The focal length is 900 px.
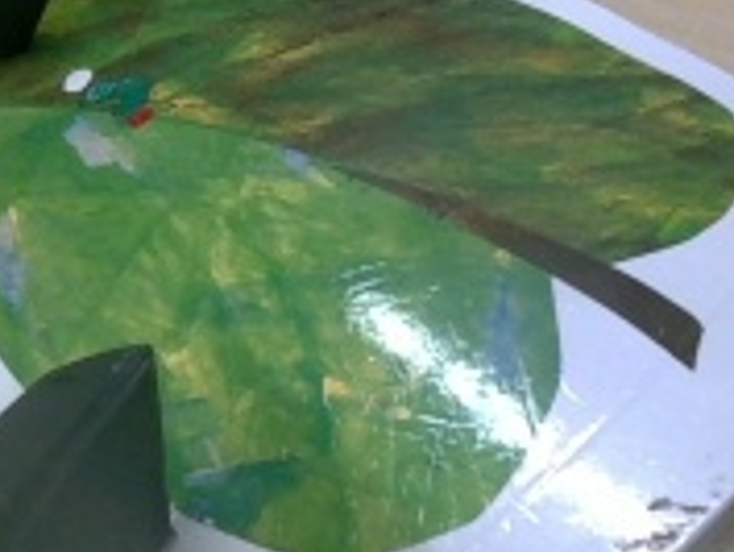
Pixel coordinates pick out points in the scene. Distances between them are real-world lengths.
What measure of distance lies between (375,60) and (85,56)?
0.052 m

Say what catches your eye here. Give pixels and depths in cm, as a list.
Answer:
- cover (333, 242): 12.0 cm

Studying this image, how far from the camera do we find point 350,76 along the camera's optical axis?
139 millimetres

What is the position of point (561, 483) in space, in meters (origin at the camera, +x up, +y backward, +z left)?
(-0.022, -0.093, -0.021)

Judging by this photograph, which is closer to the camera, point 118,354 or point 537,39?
point 118,354

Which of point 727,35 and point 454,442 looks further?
point 727,35

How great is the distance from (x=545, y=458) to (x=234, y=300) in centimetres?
4.6

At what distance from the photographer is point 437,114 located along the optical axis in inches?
5.10

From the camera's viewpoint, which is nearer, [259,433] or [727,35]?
[259,433]

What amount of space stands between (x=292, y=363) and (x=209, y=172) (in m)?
0.037

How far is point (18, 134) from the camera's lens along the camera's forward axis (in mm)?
150

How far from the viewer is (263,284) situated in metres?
0.119

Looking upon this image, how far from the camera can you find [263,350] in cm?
11.3

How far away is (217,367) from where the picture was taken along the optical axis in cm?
11.3

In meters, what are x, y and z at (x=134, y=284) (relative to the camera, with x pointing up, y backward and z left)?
(-0.001, -0.125, 0.031)

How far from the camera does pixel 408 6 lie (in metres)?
0.145

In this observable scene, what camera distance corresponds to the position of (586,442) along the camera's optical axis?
3.73 inches
